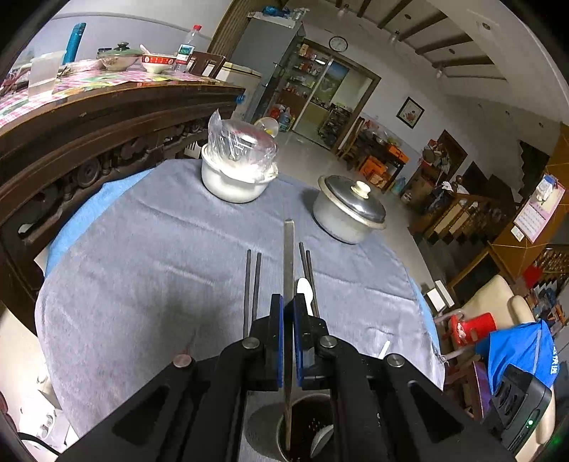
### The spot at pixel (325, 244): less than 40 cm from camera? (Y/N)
N

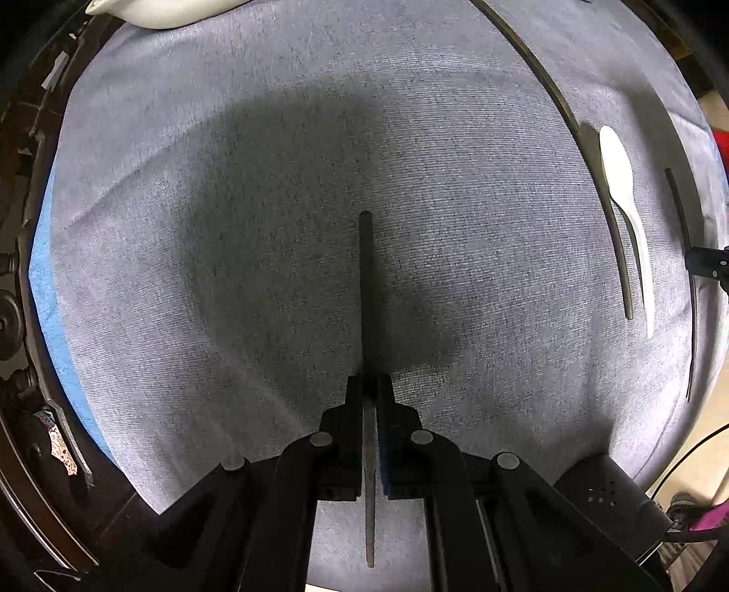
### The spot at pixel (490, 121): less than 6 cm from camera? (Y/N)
N

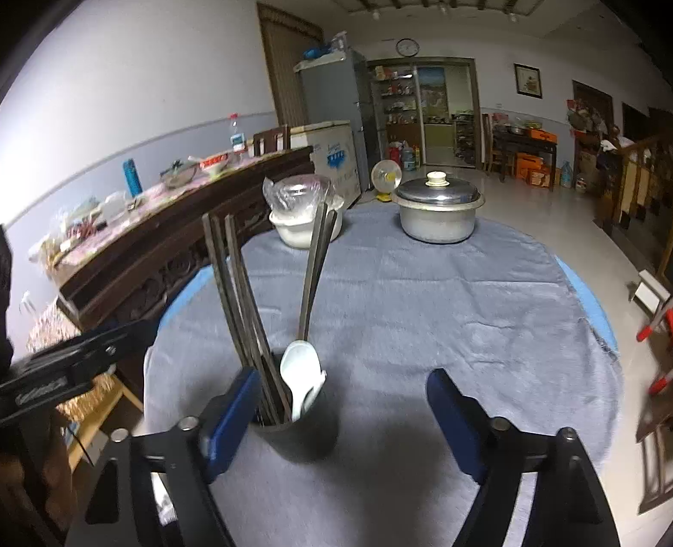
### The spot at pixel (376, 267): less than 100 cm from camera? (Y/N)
Y

